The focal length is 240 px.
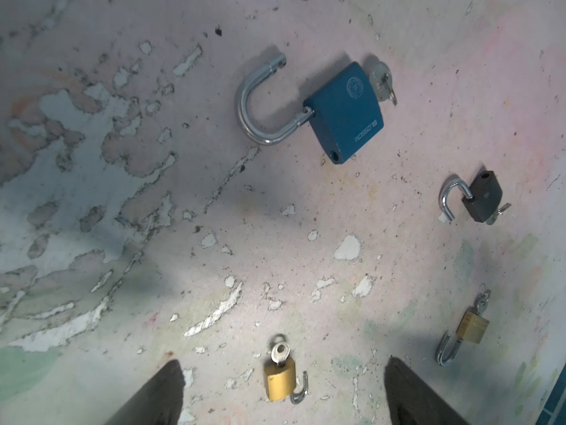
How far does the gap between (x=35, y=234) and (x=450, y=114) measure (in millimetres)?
256

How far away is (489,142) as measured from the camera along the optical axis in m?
0.213

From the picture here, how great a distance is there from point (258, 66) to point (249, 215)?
0.070 m

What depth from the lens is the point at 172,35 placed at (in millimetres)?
106

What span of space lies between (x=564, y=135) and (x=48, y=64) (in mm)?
425

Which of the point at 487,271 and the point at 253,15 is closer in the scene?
the point at 253,15

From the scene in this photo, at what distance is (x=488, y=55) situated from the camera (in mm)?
192

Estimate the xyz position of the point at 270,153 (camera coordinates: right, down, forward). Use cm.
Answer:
(-0.7, -2.9, 13.2)

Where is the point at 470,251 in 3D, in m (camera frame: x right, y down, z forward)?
(0.183, 0.036, 0.231)

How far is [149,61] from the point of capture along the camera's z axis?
0.104 metres

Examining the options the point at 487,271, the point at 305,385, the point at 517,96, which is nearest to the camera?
the point at 305,385

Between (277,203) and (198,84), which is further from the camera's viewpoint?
(277,203)

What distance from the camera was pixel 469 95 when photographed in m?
0.191

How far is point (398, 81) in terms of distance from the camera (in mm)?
161

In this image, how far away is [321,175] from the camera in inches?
5.82

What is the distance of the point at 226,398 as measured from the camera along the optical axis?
0.471 ft

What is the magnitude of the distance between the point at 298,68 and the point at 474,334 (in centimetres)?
29.9

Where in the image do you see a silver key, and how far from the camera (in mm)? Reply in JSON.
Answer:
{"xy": [379, 79], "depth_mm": 152}

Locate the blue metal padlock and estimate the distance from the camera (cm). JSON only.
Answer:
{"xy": [345, 114], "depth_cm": 13.1}
